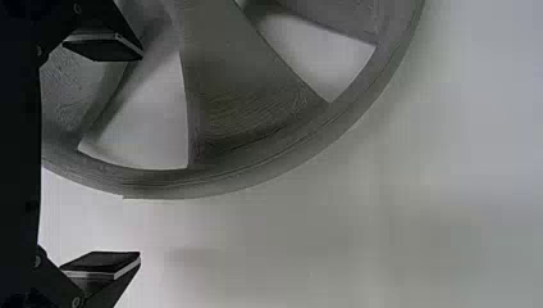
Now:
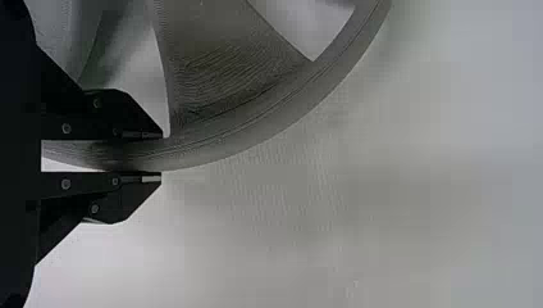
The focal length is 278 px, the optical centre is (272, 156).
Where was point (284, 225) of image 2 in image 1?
[324, 290]
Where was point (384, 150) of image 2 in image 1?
[437, 209]
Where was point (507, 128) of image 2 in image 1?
out of view
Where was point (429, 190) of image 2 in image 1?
[492, 257]
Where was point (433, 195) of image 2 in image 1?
[497, 263]
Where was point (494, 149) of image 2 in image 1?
out of view
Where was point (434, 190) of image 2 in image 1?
[498, 257]
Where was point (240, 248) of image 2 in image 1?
out of view
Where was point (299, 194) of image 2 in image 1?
[340, 255]
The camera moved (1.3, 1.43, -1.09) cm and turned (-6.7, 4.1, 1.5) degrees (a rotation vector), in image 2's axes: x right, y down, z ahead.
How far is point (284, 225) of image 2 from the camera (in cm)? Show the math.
Match in image 1: (324, 290)
Lens distortion: small
With the camera's turn undone = (324, 290) rotated by (6.7, -4.1, -1.5) degrees = (305, 250)
Parallax in y = 250 − 225 = 25 px
Pixels from centre = 250 − 156 = 94 px
Depth = (focal length × move down − pixels from centre × move ahead) / parallax = (278 × 1.43 − 94 × (-1.09)) / 25 = (397.54 − (-102.46)) / 25 = 500 / 25 = 20.0 cm
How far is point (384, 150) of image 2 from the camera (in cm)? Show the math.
Match in image 1: (437, 209)
Lens distortion: small
With the camera's turn undone = (437, 209) rotated by (6.7, -4.1, -1.5) degrees = (410, 171)
Parallax in x = 410 − 384 = 26 px
Pixels from centre = 410 − 272 = 138 px
Depth = (focal length × move right − pixels from centre × move ahead) / parallax = (278 × 1.3 − 138 × (-1.09)) / 26 = (361.4 − (-150.42)) / 26 = 511.82 / 26 = 19.7 cm
